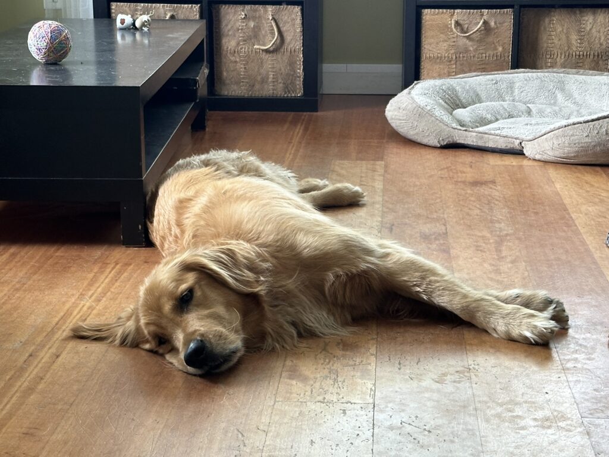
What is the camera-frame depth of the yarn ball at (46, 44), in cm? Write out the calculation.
Opposite edges: (27, 42), (71, 42)
Actual size parallel to the image plane ≈ 14.4 cm
Size in the image = 71 - 27 = 44 px
Focal length ≈ 790 px
Depth = focal length * actual size / size in the image = 790 * 14.4 / 44 = 258.5 cm
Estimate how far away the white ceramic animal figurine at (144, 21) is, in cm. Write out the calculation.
Opposite edges: (134, 22), (151, 22)
Actual size parallel to the image plane ≈ 7.2 cm
Size in the image = 151 - 134 = 17 px
Depth = focal length * actual size / size in the image = 790 * 7.2 / 17 = 334.6 cm
